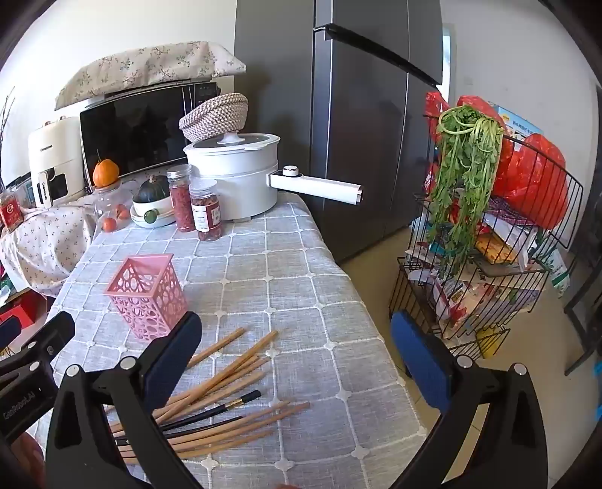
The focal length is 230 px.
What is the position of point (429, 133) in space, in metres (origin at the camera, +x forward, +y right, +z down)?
(0.391, 0.285, -0.248)

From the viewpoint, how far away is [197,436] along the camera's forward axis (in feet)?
0.532

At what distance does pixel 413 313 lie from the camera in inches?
19.69

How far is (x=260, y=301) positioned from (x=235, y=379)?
13.2 centimetres

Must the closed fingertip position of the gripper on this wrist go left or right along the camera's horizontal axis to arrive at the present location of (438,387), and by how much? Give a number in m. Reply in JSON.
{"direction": "right", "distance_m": 0.048}

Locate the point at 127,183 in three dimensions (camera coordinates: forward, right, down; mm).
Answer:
(538, -505, -195)

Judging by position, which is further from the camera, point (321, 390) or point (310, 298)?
point (310, 298)

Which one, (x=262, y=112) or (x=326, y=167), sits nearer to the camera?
(x=326, y=167)

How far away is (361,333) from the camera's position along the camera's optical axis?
28.7 centimetres

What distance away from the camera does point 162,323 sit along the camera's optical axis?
0.236m

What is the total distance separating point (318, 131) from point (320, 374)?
0.581 metres

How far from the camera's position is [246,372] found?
24.0 cm

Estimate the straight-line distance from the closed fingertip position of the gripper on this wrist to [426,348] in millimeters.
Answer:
75

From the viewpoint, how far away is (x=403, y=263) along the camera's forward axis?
574 millimetres

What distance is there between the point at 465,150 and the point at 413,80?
71.7 cm

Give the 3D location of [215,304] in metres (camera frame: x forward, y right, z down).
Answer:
(0.334, -0.124, 0.085)

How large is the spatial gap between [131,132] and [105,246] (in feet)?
1.122

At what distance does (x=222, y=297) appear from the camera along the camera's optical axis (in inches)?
13.57

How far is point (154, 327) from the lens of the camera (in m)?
0.239

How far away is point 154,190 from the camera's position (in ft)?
1.611

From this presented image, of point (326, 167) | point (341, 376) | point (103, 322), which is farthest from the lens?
point (326, 167)

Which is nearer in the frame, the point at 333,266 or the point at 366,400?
the point at 366,400

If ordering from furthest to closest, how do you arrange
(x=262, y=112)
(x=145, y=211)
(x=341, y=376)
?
(x=262, y=112)
(x=145, y=211)
(x=341, y=376)

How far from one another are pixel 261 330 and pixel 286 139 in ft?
2.031

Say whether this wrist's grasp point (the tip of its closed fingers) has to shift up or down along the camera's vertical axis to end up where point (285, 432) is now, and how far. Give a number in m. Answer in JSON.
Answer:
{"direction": "down", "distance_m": 0.148}

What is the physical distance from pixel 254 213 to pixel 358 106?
43.3 centimetres

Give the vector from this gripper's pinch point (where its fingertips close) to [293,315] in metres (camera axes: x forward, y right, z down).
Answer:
(0.190, -0.006, 0.058)
